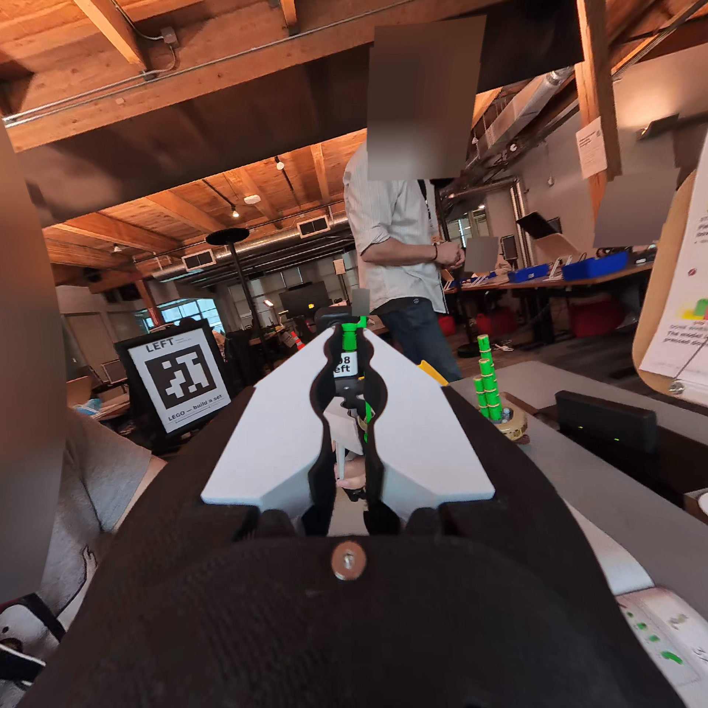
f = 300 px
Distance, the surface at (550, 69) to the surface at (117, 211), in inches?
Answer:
237.2 in
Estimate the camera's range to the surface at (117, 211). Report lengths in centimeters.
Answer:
487.2 cm
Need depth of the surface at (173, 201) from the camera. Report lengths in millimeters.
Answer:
4800 mm
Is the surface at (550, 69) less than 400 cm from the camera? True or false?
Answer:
True
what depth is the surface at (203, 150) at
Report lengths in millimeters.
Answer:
2701 mm
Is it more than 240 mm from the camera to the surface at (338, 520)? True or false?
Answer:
True
